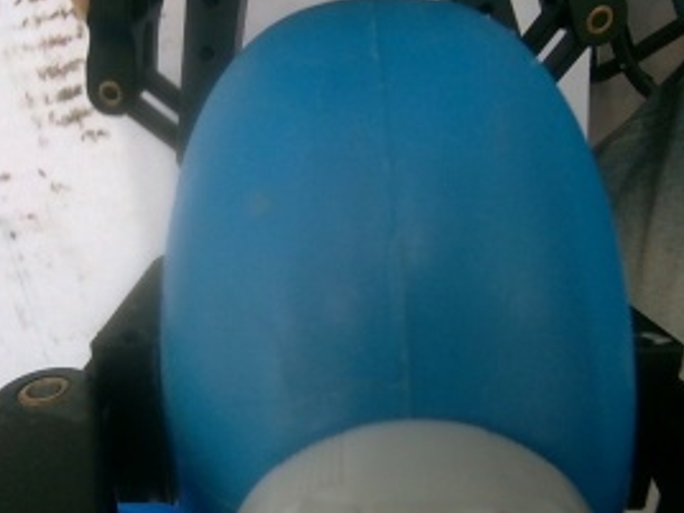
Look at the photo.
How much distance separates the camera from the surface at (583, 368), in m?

0.070 meters

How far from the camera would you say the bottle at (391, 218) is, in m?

0.068 meters

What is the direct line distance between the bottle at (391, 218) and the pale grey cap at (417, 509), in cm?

3.3 centimeters

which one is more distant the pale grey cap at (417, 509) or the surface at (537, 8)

the surface at (537, 8)

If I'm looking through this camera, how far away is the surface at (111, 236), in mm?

286 millimeters

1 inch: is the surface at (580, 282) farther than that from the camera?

yes

